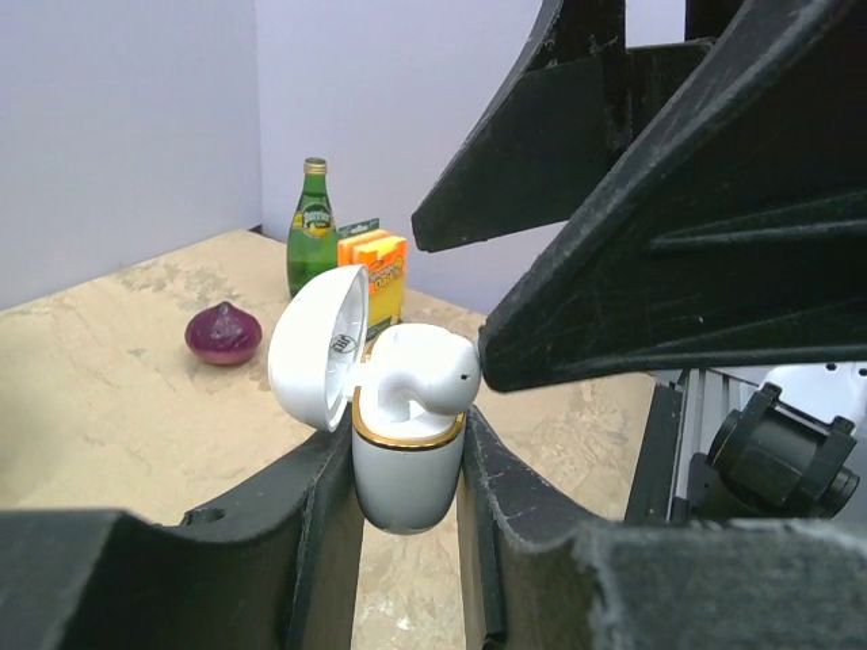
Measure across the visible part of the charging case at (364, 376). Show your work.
Physical span ≈ 5.1 cm
Edges: (300, 292), (454, 493)
Span in pixels = √((454 − 300)² + (493 − 292)²) = 253 px
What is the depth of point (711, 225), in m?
0.084
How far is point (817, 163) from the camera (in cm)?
7.7
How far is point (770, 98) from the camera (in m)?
0.072
